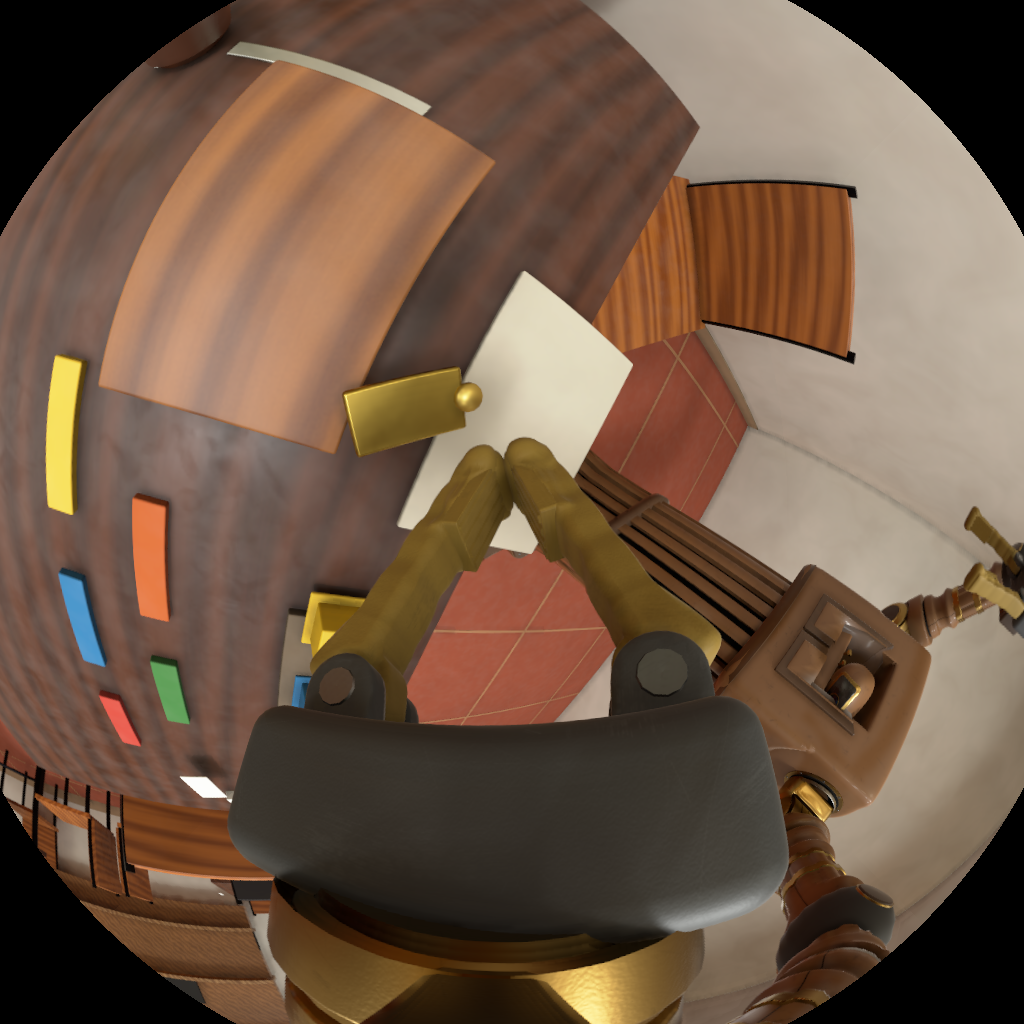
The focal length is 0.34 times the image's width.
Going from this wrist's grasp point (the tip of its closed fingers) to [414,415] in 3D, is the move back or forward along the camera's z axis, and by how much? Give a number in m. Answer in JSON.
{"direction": "forward", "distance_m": 0.029}

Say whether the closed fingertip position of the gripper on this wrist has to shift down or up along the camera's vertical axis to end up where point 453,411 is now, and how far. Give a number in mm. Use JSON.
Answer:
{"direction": "up", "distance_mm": 36}

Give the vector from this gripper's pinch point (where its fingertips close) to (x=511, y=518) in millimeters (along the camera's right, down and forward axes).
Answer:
(0, 22, 187)

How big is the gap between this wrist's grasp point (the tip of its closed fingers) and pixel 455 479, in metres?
0.025

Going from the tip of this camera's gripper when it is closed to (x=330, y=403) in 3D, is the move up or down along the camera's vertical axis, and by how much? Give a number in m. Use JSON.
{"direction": "up", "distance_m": 0.036}

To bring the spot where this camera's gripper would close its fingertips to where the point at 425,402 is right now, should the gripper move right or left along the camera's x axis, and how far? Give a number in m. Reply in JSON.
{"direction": "left", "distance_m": 0.042}

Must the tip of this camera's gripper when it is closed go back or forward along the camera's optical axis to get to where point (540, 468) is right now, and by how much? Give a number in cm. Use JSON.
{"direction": "back", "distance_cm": 2.3}

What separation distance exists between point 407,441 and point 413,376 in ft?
0.108

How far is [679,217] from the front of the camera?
0.575 meters

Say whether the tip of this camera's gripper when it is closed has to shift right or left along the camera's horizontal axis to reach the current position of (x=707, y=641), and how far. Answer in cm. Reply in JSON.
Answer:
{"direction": "right", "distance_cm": 3.8}

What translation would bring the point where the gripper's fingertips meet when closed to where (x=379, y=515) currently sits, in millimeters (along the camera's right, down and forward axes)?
(-102, 18, 124)

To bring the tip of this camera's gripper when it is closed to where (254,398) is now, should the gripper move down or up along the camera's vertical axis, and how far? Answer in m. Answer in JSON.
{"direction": "up", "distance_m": 0.036}

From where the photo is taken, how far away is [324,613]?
239 millimetres

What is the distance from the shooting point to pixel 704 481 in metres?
2.115

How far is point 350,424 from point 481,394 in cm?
6.8

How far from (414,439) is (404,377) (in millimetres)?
32

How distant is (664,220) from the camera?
56.4 cm

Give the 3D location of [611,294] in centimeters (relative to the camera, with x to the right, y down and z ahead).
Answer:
(20.5, -44.8, 60.7)

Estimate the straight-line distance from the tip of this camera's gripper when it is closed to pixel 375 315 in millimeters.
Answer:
98

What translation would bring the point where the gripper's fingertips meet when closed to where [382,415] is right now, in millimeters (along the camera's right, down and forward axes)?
(-61, -31, 20)
